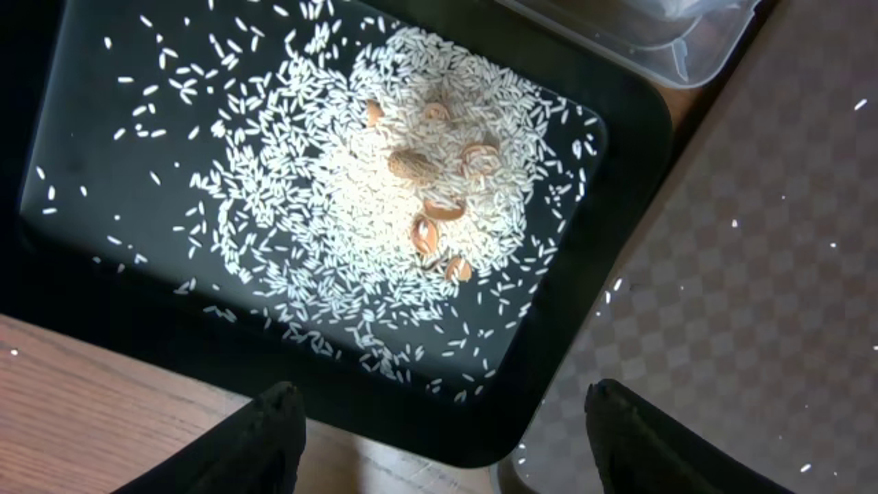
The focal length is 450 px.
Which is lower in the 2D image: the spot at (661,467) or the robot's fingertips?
The spot at (661,467) is lower in the 2D image.
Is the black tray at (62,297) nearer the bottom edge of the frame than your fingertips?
Nope.
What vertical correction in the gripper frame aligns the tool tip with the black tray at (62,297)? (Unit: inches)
It's 1.3 in down in the gripper's frame.
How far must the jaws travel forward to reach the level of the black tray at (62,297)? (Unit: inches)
3.7 in ahead.
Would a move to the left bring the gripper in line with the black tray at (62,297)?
Yep.
